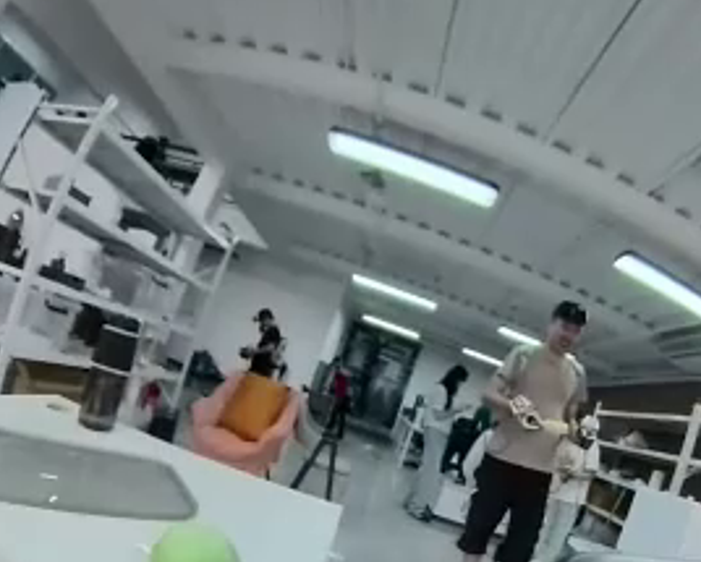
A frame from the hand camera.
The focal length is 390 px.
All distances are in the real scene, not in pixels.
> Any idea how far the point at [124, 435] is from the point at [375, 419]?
15.2 feet.
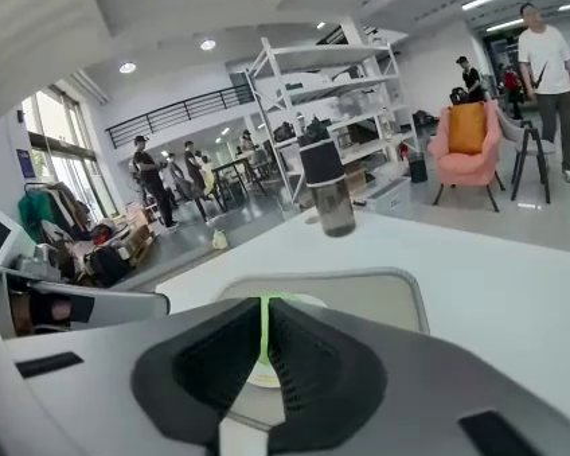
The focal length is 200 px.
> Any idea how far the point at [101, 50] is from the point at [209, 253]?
8.1 feet.
